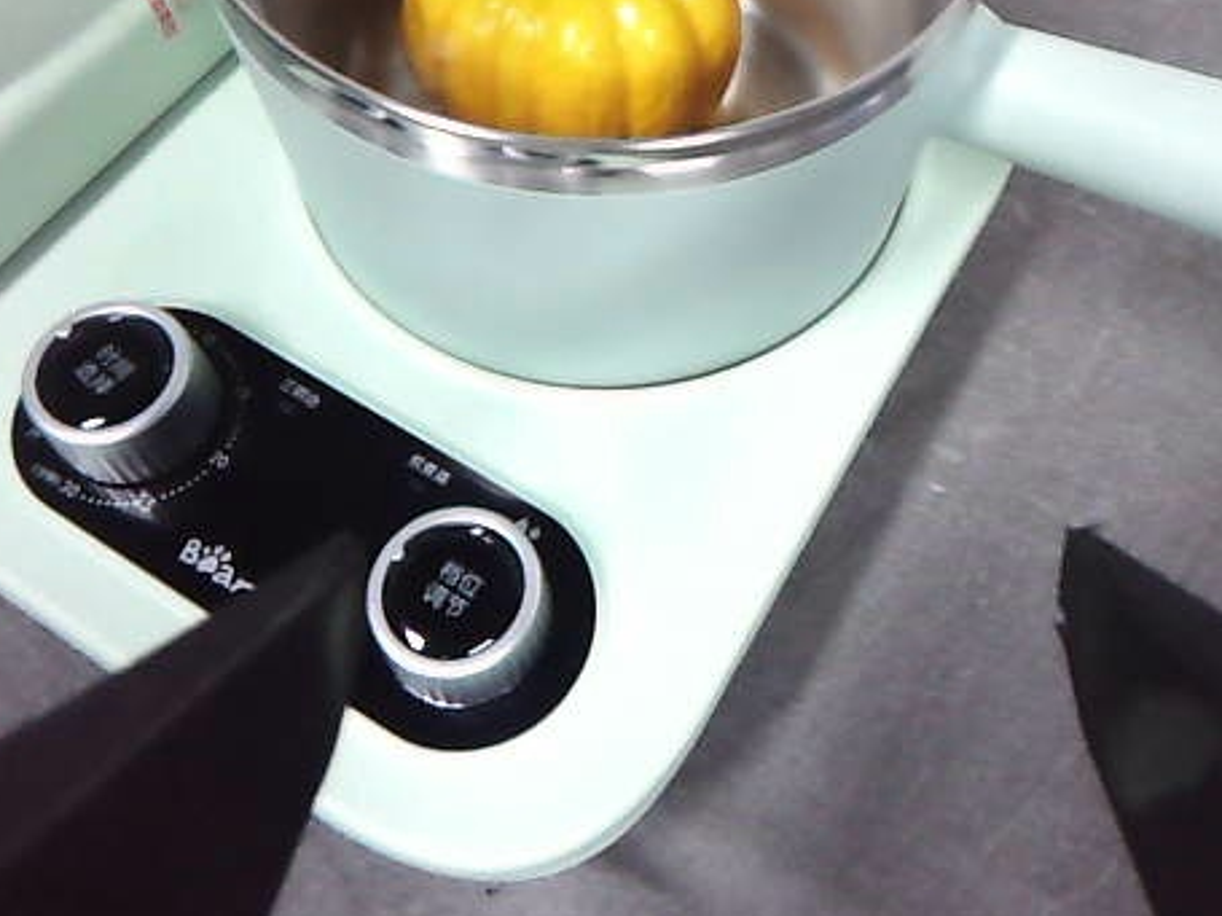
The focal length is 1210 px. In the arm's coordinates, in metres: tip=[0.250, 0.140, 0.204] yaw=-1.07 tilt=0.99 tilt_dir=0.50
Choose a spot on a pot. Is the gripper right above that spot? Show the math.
Pot: at (584, 261)
Going straight down, the gripper lands at: (709, 889)
Offset right in the picture ≈ -0.025 m
Offset up in the picture ≈ 0.086 m
Picture right, in the arm's axes = (cos(yaw), sin(yaw)) = (cos(-1.07), sin(-1.07)) = (0.480, -0.877)
Picture up, in the arm's axes = (-sin(yaw), cos(yaw)) = (0.877, 0.480)
Move = offset right × picture right + offset up × picture up = -0.025 × (0.480, -0.877) + 0.086 × (0.877, 0.480) = (0.063, 0.063) m
Target = tip + move = (0.250, 0.140) + (0.063, 0.063) = (0.313, 0.203) m
Distance to move = √(0.063² + 0.063²) = 0.089 m
Lined up (within 0.02 m)? 0.089 ≥ 0.02, so no
